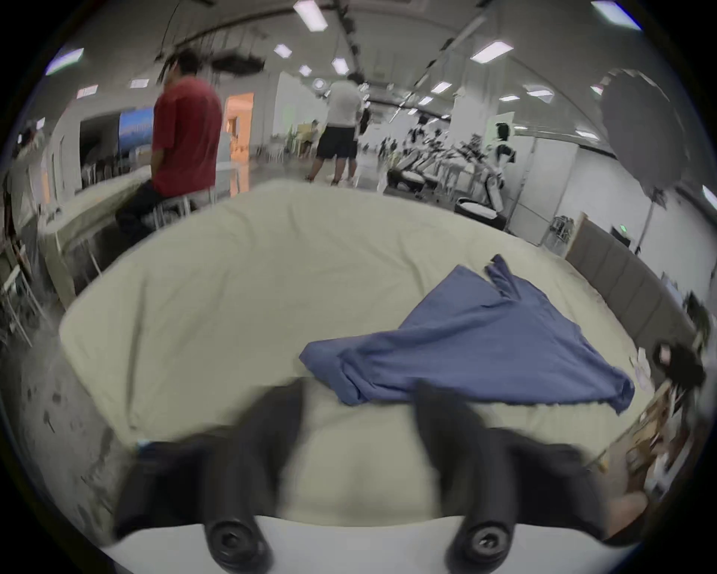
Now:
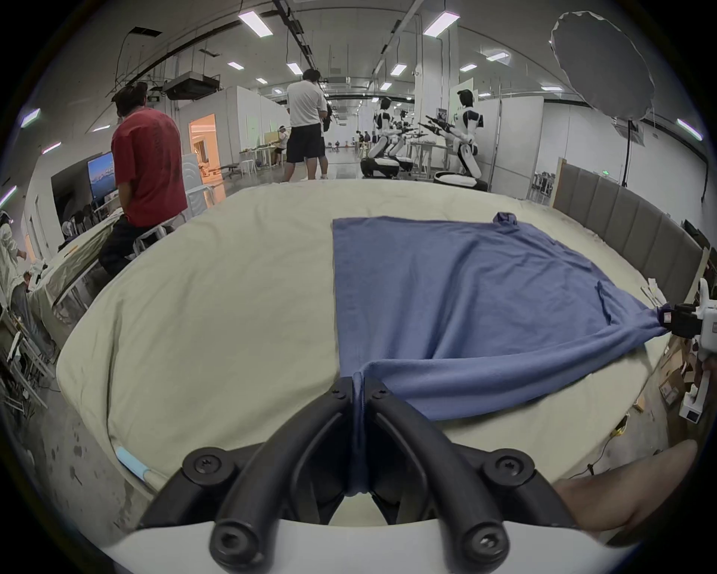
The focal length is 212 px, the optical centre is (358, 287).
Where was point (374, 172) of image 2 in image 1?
[399, 184]
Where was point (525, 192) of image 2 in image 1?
[542, 234]
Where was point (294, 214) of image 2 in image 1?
[328, 225]
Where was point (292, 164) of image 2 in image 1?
[321, 160]
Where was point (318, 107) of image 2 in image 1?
[357, 110]
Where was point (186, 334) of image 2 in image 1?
[225, 336]
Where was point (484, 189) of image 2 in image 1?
[503, 225]
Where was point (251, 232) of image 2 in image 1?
[286, 236]
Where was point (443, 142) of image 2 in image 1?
[472, 169]
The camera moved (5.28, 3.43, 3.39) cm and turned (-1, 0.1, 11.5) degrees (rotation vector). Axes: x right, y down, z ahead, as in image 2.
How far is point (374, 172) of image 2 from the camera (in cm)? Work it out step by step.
Match in image 1: (399, 184)
Lens distortion: too large to triangulate
Estimated depth ≈ 353.4 cm
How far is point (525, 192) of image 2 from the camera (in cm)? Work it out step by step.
Match in image 1: (542, 234)
Lens distortion: too large to triangulate
Estimated depth ≈ 214.0 cm
